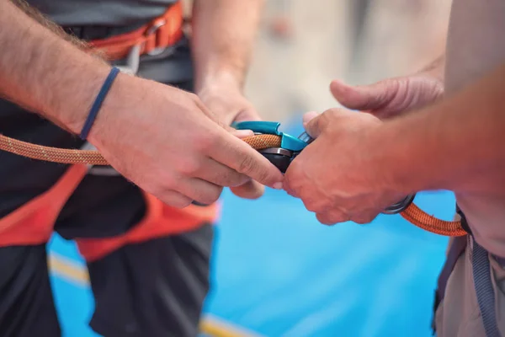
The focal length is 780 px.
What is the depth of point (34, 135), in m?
0.764
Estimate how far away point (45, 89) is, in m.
0.666
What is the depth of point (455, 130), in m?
0.556
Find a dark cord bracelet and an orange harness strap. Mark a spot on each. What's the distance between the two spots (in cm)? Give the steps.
Dark cord bracelet: pixel (98, 103), depth ~ 65.8 cm
Orange harness strap: pixel (151, 227), depth ~ 86.2 cm
Offset in the image plane ~ 12.1 cm
Depth offset = 86.2 - 65.8 = 20.4 cm
Straight-line distance = sqrt(offset in the image plane**2 + depth offset**2) = sqrt(12.1**2 + 20.4**2) = 23.7 cm
